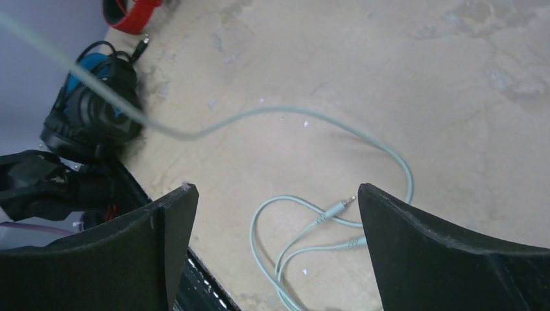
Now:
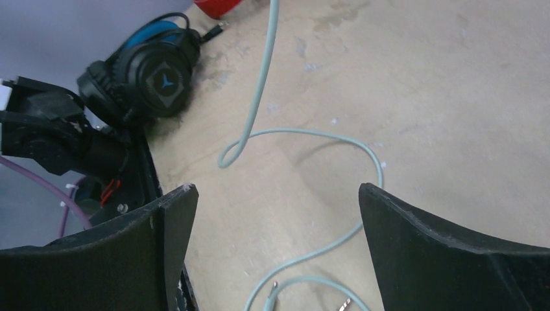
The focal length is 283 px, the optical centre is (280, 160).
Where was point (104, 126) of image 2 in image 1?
[81, 165]
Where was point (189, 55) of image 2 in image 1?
[127, 79]
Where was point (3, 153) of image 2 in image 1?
[14, 220]
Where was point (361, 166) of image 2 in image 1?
[291, 130]
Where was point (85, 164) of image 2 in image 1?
[81, 204]
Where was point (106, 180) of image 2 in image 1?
[104, 208]
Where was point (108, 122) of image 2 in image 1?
[83, 161]
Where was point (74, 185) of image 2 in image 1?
[79, 222]
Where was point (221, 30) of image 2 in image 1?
[146, 45]
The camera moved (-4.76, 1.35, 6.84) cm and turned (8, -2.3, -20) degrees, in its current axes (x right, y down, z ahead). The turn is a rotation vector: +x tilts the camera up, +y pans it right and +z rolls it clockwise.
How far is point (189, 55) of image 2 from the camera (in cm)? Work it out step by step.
In image 1: (127, 79)
Lens distortion: small
Without the rotation = (127, 79) rotated by (-8, 2.3, 20) degrees = (175, 78)
Disparity in y = 78 - 55 = 23 px
Pixels from centre = 78 - 160 = -82 px
Depth = (focal length × move down - pixels from centre × move ahead) / disparity = (283 × 1.35 - (-82) × 6.84) / 23 = (382.05 - (-560.88)) / 23 = 942.93 / 23 = 41.0 cm
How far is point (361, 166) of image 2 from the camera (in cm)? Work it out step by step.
In image 1: (291, 130)
Lens distortion: small
Without the rotation = (291, 130) rotated by (-8, 2.3, 20) degrees = (305, 176)
Disparity in x = 305 - 361 = -56 px
Pixels from centre = 305 - 280 = 25 px
Depth = (focal length × move right - pixels from centre × move ahead) / disparity = (283 × (-4.76) - 25 × 6.84) / (-56) = (-1347.08 - 171) / (-56) = -1518.08 / (-56) = 27.1 cm
